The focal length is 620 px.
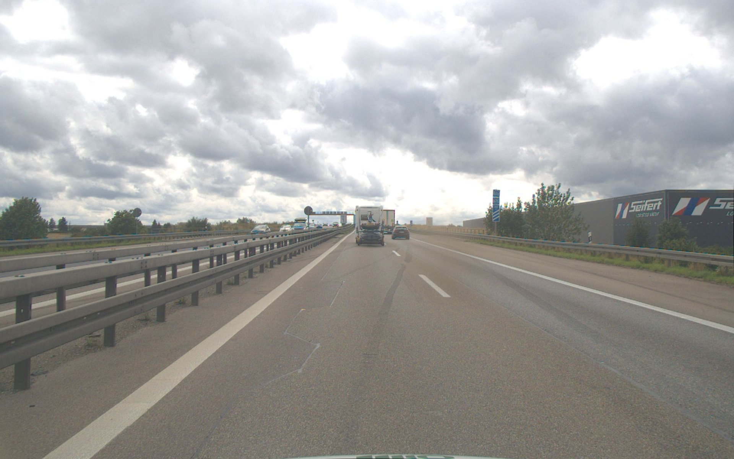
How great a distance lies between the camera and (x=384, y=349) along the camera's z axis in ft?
24.9

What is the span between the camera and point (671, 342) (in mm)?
8275

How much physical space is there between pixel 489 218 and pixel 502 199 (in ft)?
26.1

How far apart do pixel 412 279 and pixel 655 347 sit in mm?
9946

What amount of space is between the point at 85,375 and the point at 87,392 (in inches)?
27.7

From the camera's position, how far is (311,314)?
1044 cm

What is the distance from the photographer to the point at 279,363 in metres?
6.73

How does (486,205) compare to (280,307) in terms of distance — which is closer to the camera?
(280,307)

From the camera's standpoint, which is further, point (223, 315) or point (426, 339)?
point (223, 315)

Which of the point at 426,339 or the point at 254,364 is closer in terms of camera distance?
the point at 254,364

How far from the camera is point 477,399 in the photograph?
17.8 ft

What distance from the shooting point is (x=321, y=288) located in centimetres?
1471

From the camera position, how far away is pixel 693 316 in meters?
10.8

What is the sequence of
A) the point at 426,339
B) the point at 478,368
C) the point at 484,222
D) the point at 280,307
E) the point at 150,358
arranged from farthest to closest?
the point at 484,222, the point at 280,307, the point at 426,339, the point at 150,358, the point at 478,368

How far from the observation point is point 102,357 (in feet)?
23.2

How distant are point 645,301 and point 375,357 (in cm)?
767

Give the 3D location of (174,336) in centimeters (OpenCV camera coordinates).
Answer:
(-268, 143, 835)

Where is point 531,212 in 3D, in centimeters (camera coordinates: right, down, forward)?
(1571, -129, 6120)

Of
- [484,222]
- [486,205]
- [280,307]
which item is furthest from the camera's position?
[484,222]

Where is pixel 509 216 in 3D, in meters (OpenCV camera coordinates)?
(14.48, -0.94, 65.61)

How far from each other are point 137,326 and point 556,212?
54.2 metres

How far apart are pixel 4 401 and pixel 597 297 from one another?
1148 centimetres

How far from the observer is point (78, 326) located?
615cm
